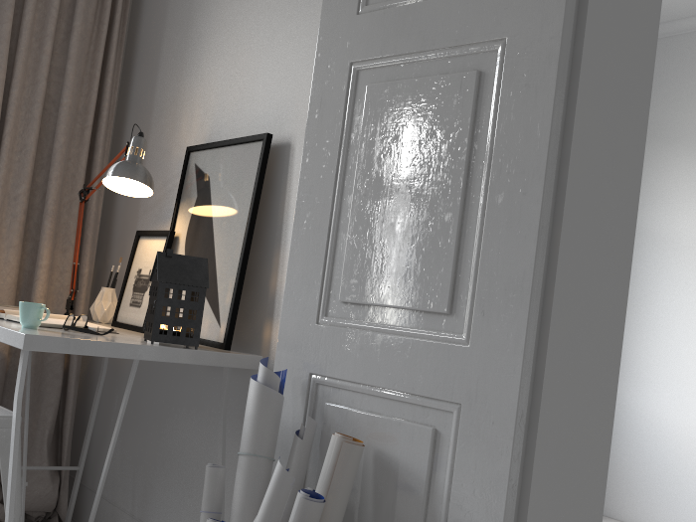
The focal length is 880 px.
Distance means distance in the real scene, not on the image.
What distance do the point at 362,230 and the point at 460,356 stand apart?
0.39 metres

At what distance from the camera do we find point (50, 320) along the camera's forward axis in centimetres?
242

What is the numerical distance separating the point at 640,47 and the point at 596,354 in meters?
0.62

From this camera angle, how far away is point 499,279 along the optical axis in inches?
66.2

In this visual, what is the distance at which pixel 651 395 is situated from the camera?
4.88 meters

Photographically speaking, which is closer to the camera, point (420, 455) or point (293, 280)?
point (420, 455)

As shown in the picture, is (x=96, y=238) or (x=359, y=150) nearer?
(x=359, y=150)

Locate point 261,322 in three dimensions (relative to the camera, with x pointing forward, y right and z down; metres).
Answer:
(2.44, -0.24, 0.17)

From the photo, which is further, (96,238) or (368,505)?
(96,238)

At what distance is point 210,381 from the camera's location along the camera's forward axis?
103 inches

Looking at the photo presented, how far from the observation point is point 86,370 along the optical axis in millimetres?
3391

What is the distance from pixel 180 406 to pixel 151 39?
56.8 inches

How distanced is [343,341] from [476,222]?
41 cm

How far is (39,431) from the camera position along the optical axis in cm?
314

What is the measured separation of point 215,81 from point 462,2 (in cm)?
123

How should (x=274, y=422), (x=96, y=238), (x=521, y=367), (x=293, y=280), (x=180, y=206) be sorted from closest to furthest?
(x=521, y=367) → (x=274, y=422) → (x=293, y=280) → (x=180, y=206) → (x=96, y=238)

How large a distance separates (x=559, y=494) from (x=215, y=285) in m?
1.20

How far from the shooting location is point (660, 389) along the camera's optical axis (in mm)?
4837

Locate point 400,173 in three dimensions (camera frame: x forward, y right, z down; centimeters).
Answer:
(189, 11, -19)

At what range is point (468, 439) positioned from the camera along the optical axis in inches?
66.1

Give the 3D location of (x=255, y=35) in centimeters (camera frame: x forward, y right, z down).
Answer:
(270, -29, -69)

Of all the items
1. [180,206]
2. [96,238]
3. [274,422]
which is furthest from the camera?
[96,238]

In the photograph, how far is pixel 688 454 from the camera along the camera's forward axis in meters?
4.66
